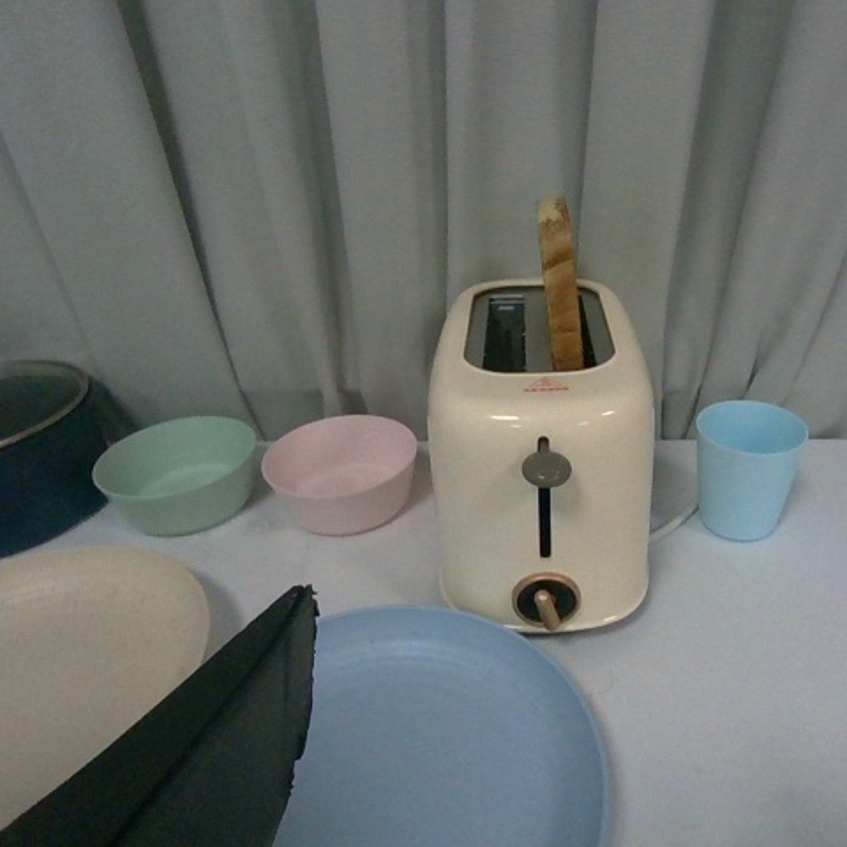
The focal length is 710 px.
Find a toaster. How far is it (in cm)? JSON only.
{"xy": [542, 450], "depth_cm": 34.7}
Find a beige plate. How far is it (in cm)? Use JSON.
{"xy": [71, 639], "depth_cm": 42.4}
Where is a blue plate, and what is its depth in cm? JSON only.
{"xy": [452, 736], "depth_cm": 36.5}
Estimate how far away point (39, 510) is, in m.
0.50
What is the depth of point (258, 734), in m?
0.08
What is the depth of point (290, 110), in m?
0.45
